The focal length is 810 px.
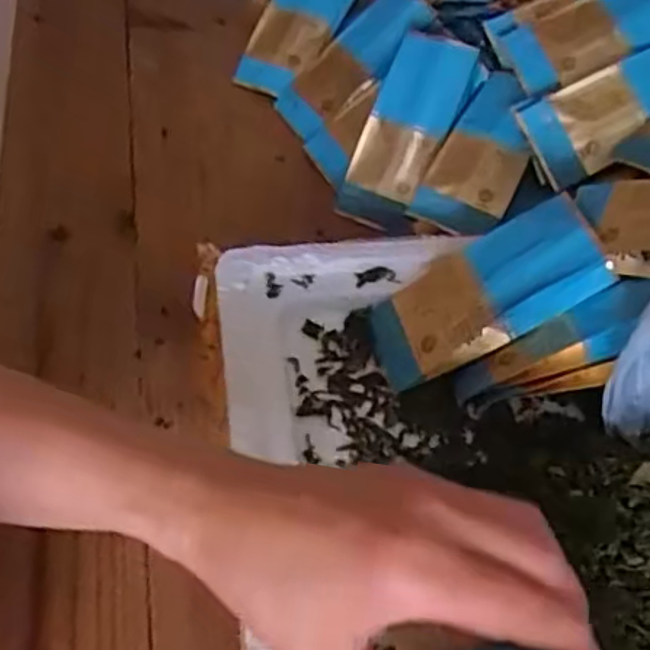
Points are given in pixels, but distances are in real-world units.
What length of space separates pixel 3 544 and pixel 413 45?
0.39 meters

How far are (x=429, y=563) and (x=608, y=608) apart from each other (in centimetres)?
12.6

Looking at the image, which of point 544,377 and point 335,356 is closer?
point 544,377

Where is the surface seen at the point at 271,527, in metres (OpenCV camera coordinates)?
(-0.017, 0.068, 0.269)

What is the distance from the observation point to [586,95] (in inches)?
18.35

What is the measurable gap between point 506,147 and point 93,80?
1.052 ft

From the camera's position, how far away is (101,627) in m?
0.35

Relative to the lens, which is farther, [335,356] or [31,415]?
[335,356]

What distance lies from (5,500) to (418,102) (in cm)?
35.9

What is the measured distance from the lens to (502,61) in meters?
0.54

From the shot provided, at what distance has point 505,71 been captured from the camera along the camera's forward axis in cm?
53.3

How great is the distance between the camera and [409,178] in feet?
1.69

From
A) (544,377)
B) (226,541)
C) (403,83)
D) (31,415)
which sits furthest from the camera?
(403,83)

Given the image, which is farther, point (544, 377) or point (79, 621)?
point (544, 377)

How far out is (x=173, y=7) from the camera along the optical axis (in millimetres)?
700

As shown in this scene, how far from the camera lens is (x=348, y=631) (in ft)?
0.85

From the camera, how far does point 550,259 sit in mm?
394

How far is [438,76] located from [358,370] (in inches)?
8.75

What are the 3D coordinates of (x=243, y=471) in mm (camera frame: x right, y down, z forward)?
(-28, 53, 291)

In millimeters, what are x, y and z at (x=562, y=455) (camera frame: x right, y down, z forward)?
(115, 63, 377)

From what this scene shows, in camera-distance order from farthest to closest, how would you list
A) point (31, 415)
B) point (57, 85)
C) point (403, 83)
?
point (57, 85) > point (403, 83) > point (31, 415)

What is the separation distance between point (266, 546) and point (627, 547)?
164 millimetres

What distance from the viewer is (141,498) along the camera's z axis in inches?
11.24
